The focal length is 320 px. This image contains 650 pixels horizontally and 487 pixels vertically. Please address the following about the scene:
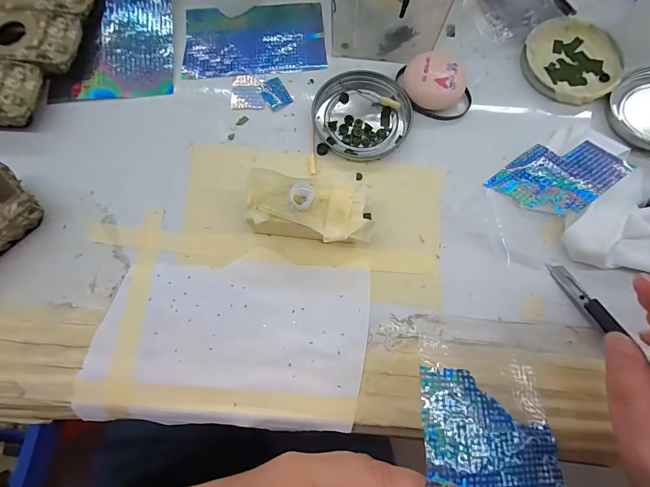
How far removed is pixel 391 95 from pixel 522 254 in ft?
0.538

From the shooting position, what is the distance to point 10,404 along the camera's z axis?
21.4 cm

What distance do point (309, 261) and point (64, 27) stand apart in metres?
0.280

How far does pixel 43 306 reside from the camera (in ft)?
0.742

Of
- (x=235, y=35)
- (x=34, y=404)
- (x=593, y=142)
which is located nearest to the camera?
(x=34, y=404)

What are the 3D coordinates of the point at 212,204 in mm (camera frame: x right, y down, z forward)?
(-87, -30, 250)

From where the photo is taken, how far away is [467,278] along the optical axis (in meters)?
0.233

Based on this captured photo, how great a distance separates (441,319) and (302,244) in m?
0.112

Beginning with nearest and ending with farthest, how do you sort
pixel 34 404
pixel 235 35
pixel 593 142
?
pixel 34 404
pixel 593 142
pixel 235 35

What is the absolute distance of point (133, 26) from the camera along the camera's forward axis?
11.13 inches

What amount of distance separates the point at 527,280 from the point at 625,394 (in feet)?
0.284

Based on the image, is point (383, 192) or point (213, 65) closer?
point (383, 192)

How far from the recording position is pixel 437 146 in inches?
10.19

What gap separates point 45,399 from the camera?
21.2 centimetres

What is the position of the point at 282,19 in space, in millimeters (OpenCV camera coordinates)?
(-39, -205, 295)

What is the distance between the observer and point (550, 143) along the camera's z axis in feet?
0.838

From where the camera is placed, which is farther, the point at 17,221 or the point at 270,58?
the point at 270,58

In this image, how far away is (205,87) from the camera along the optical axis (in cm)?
27.6

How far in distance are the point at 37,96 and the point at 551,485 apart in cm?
43.9

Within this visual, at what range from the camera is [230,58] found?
282 millimetres

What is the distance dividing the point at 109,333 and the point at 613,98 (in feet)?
1.420

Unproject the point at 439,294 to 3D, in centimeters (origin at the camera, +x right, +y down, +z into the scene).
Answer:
(8.2, 3.7, 22.9)

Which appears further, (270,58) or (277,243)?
(270,58)
